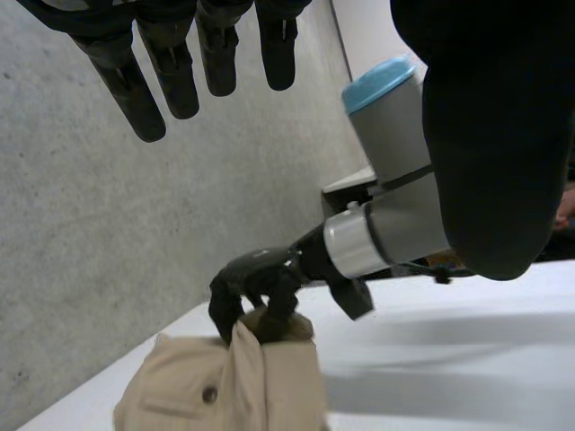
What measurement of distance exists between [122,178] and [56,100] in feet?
0.670

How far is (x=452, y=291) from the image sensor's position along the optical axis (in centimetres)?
58.1

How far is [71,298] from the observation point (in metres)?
0.680

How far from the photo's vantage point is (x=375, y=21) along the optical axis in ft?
7.724

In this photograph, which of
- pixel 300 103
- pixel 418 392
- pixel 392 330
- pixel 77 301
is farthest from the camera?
pixel 300 103

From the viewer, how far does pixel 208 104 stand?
1154 mm

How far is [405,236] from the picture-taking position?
0.325 meters

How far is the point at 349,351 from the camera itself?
0.496 meters

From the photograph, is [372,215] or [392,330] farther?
[392,330]

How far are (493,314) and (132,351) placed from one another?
694 millimetres

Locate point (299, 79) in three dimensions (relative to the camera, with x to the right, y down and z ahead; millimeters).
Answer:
(58, -723, 1825)

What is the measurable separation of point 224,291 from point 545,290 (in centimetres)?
45.9

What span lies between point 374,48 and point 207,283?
2.110m

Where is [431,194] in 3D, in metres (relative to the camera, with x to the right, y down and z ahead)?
(0.127, -0.022, 0.313)

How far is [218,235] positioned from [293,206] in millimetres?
509

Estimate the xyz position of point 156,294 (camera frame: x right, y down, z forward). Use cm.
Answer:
(-31.8, 18.2, 84.9)

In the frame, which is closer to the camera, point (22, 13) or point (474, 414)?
point (474, 414)

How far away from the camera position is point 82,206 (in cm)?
73.3

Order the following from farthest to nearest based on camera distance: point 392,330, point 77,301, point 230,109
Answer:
point 230,109 > point 77,301 > point 392,330

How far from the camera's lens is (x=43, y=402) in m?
0.609

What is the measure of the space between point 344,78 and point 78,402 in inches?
97.53

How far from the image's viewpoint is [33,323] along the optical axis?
61.8 cm

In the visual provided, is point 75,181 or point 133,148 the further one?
point 133,148
